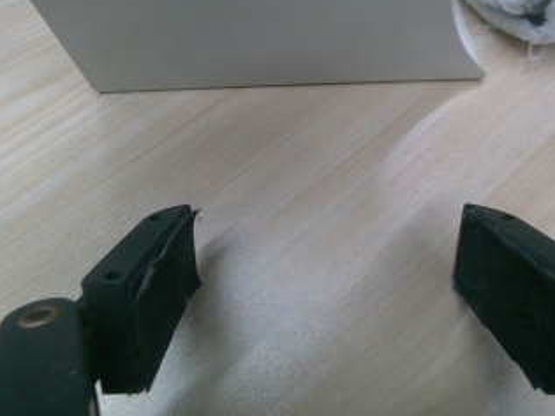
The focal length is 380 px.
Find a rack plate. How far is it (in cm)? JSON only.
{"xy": [266, 37], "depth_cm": 11.7}
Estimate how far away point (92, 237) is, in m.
0.12
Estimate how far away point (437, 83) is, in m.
0.14
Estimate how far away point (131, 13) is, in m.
0.11
